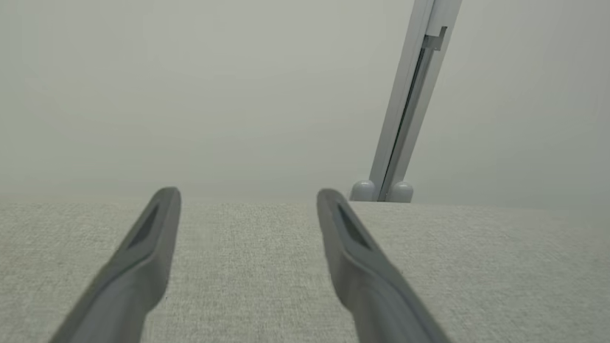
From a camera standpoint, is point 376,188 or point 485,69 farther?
point 376,188

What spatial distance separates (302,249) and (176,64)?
38.1cm

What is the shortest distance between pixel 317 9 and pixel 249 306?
1.443 feet

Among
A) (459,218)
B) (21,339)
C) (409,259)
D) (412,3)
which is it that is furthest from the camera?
(412,3)

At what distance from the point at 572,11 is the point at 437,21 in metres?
0.21

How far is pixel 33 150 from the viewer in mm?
529

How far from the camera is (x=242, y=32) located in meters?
0.51

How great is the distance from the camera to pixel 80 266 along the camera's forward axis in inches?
8.14

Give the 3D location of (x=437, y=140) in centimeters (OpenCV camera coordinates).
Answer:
(22.4, -5.2, 64.3)

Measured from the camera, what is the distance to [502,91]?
618mm

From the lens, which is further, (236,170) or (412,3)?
(236,170)

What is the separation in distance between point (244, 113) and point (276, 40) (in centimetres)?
11.9

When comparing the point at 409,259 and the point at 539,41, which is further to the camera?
the point at 539,41

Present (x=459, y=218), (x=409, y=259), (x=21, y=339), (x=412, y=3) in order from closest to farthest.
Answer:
1. (x=21, y=339)
2. (x=409, y=259)
3. (x=459, y=218)
4. (x=412, y=3)

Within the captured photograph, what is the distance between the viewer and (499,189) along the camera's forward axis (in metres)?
0.71

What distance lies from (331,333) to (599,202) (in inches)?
31.41

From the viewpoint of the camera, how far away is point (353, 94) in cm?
57.9

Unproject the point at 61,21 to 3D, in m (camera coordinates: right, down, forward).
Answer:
(-0.335, -0.209, 0.456)

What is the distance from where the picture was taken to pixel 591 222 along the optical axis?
38.1cm

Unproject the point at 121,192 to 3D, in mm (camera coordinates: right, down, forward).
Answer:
(-315, 38, 586)

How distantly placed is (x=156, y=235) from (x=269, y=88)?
1.610ft

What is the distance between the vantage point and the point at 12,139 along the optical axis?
1.688ft

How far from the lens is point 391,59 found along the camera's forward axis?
565 millimetres
